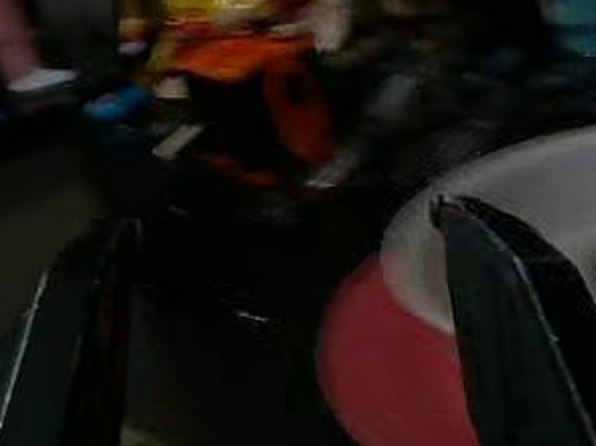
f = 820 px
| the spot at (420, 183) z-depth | 50.7 centimetres |
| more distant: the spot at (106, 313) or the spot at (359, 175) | the spot at (359, 175) |
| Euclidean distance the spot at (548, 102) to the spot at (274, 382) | 32.1 centimetres |
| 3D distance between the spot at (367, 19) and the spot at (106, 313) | 75.8 centimetres |
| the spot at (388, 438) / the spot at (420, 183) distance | 24.5 centimetres |
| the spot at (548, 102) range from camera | 57.5 centimetres |
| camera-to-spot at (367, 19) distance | 80.8 centimetres |
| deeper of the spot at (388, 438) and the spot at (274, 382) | the spot at (274, 382) |
